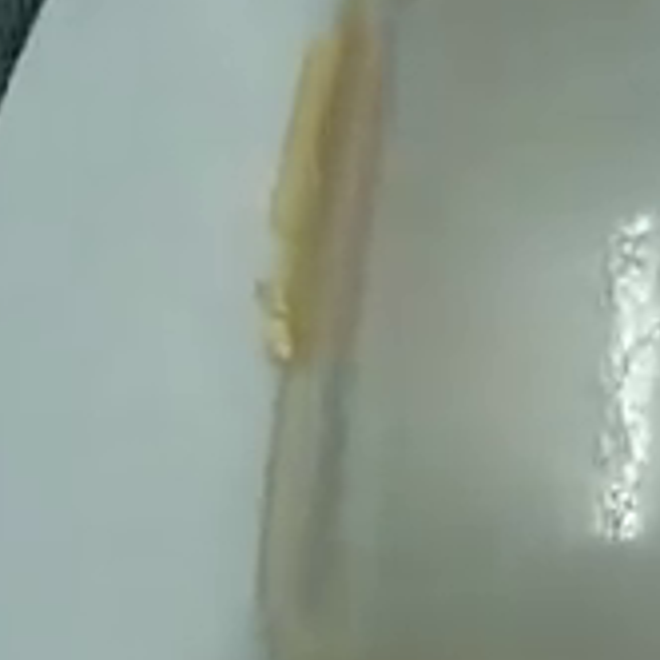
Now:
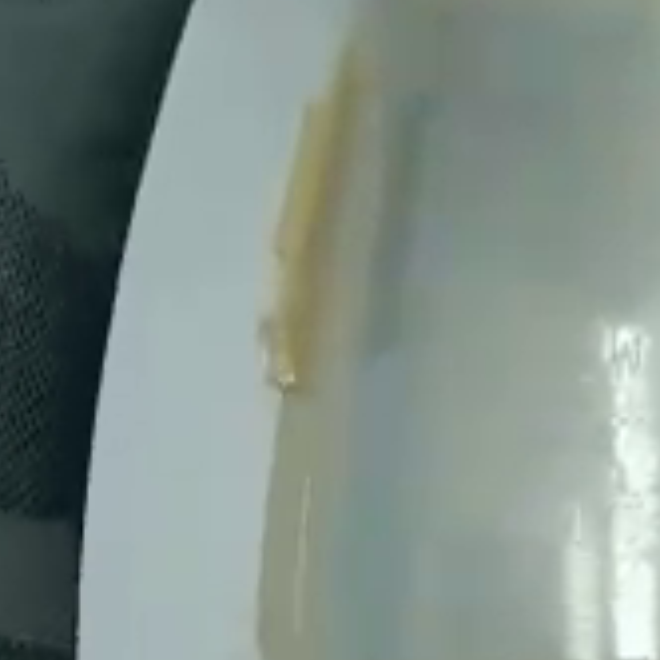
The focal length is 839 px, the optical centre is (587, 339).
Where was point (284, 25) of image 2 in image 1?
[121, 155]
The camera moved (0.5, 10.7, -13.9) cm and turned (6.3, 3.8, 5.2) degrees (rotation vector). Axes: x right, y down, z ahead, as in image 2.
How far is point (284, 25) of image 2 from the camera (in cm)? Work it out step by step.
Same point in image 1: (121, 155)
Lens distortion: too large to triangulate
Depth by eye ≈ 29.0 cm
